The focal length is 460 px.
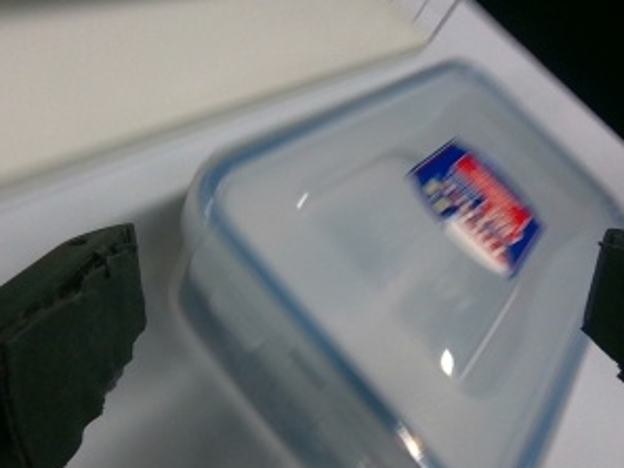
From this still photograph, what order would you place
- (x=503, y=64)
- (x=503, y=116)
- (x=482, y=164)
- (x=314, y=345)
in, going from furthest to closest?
(x=503, y=64), (x=503, y=116), (x=482, y=164), (x=314, y=345)

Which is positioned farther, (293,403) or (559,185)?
(559,185)

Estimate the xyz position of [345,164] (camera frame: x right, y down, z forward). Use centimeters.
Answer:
(1.1, -2.3, 15.3)

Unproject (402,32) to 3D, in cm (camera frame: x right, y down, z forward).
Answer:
(7.0, -15.5, 34.7)

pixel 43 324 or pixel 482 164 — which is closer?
pixel 43 324

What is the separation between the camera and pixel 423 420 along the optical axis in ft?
0.375

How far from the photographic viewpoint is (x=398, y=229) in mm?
146

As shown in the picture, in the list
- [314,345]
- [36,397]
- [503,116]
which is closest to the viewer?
[36,397]

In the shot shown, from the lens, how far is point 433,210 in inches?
6.16

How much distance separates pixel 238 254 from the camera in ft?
0.383

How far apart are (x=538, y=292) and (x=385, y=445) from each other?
0.085 metres

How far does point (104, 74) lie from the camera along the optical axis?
0.202 meters

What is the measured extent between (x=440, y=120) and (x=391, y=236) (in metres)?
0.076

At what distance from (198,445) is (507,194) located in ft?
0.483

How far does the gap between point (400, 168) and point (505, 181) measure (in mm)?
54

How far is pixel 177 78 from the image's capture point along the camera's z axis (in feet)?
0.721

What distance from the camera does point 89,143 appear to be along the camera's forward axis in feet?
0.592

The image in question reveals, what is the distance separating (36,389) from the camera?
0.061 meters

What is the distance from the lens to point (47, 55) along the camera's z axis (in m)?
0.194

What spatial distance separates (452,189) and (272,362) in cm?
9.3

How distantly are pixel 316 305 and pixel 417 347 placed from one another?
3.1 centimetres

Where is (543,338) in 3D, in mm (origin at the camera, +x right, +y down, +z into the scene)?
(76, 34, 148)

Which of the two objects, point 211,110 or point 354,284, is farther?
point 211,110
